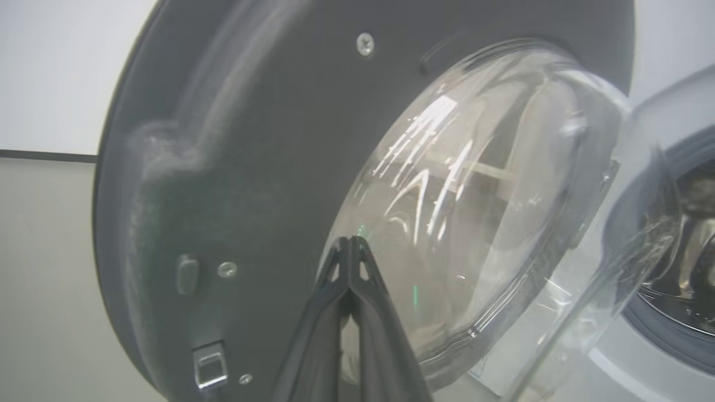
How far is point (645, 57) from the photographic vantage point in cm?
29.3

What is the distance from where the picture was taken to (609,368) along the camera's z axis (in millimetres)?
411

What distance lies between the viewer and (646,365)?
1.272ft

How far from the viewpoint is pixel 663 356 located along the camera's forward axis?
1.223 ft

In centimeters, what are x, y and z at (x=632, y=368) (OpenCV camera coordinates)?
(41.3, 23.4, 39.9)

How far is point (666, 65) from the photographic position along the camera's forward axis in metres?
0.28

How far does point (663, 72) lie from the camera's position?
285 millimetres

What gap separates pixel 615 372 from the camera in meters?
0.41

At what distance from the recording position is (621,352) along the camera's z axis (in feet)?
1.33

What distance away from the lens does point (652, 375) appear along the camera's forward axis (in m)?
0.38
